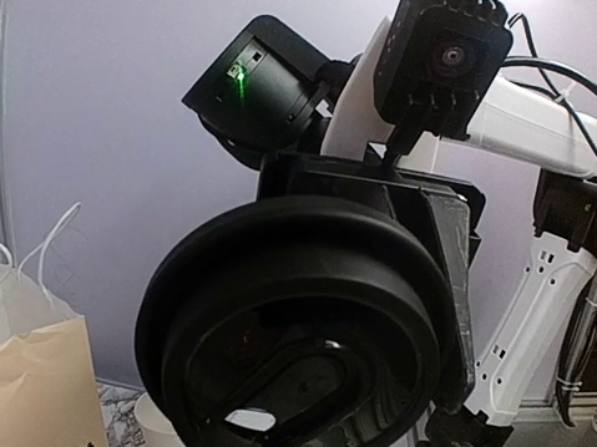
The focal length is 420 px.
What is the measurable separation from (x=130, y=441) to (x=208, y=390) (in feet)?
1.668

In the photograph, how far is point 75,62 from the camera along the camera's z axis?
0.575m

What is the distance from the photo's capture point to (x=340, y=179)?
15.3 cm

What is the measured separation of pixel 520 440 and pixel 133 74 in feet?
2.620

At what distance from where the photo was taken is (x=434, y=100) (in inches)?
5.56

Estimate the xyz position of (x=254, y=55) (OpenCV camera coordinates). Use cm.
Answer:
(-2.2, -9.0, 21.2)

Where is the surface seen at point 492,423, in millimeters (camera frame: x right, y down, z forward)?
(196, 193, 353)

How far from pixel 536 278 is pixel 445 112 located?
0.955 ft

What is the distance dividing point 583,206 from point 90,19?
0.698 m

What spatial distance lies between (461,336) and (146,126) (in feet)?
1.889

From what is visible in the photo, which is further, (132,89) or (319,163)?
(132,89)

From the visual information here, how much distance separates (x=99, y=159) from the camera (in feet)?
1.985

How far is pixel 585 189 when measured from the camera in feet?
1.047

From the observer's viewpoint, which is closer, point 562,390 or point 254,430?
point 254,430

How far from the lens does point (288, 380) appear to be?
91 millimetres

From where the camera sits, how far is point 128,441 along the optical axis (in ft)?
1.574

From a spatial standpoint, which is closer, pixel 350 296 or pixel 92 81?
pixel 350 296

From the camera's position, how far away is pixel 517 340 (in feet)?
1.173

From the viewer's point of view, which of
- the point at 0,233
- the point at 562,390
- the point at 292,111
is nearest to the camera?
the point at 292,111

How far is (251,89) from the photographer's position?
0.212m

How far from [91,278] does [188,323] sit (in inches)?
25.90

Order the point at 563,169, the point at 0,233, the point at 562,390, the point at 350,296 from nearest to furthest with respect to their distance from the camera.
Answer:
the point at 350,296, the point at 563,169, the point at 562,390, the point at 0,233

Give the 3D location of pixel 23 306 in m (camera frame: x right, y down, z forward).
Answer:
(-0.233, 0.067, 0.298)
